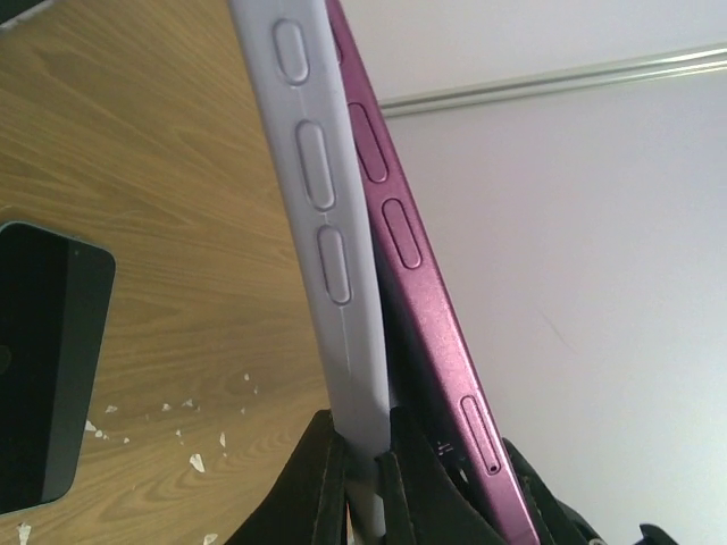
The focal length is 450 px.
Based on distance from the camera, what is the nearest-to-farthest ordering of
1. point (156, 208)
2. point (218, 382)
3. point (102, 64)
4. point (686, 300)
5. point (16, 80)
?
point (16, 80) < point (102, 64) < point (156, 208) < point (218, 382) < point (686, 300)

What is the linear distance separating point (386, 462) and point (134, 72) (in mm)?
340

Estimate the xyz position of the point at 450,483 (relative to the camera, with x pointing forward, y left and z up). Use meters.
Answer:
(0.062, -0.012, -0.029)

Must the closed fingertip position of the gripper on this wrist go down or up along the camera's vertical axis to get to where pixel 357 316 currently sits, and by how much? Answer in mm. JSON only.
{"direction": "up", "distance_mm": 28}

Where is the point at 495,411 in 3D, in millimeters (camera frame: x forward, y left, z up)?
(739, -223, -224)

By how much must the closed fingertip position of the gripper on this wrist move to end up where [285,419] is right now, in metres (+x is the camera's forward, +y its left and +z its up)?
(0.406, 0.087, -0.126)

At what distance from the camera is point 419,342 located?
0.240 ft

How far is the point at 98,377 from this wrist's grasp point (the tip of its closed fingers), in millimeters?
251

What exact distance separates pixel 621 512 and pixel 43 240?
31.58 inches

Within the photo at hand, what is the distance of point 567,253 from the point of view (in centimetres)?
72.4

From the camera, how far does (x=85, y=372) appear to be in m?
0.262

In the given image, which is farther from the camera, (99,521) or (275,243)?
(275,243)

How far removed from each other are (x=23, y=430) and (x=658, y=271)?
780 mm

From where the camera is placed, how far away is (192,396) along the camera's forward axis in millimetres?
359

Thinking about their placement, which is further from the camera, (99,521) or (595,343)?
(595,343)

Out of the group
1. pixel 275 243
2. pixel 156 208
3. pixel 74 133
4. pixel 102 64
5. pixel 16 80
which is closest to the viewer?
pixel 16 80

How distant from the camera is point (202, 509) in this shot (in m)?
0.367

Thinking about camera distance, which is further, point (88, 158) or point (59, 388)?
point (88, 158)

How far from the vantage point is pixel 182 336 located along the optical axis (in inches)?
13.84

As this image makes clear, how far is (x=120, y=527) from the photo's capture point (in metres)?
0.291

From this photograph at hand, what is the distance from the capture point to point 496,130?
0.779 metres

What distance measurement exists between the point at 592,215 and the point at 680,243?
13.1 centimetres

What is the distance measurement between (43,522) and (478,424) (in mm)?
280

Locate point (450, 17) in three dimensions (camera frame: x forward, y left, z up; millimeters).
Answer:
(600, -120, 353)

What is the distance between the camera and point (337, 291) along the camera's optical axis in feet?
0.209

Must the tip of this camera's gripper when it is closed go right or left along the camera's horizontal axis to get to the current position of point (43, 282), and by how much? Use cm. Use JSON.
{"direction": "left", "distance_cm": 17.4}

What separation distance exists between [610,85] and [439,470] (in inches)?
33.06
